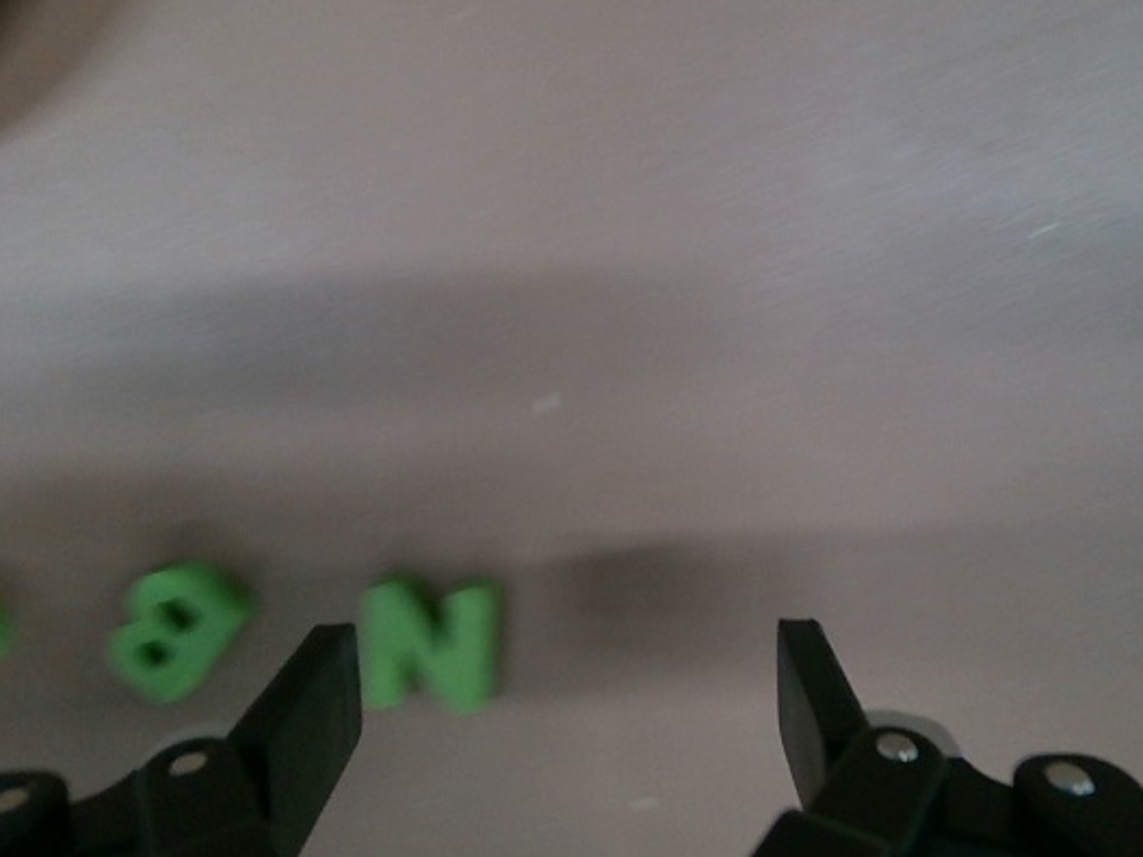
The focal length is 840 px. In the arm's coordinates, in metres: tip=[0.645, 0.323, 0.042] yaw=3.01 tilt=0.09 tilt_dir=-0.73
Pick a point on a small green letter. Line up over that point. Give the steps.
Small green letter: pixel (191, 609)
Spot straight below the gripper: (589, 571)
Gap right in the image ≈ -0.100 m
Gap up in the image ≈ -0.009 m
Image right, in the arm's axes = (cos(yaw), sin(yaw)) = (cos(3.01), sin(3.01)) = (-0.991, 0.131)
Image up, in the arm's axes = (-sin(yaw), cos(yaw)) = (-0.131, -0.991)
Move = gap right × image right + gap up × image up = -0.100 × (-0.991, 0.131) + (-0.009) × (-0.131, -0.991) = (0.100, -0.004) m
New position = tip + move = (0.645, 0.323) + (0.100, -0.004) = (0.745, 0.319) m
Distance to move = √(0.100² + (-0.004)²) = 0.100 m
Already lined up (within 0.02 m)? 0.100 ≥ 0.02, so no
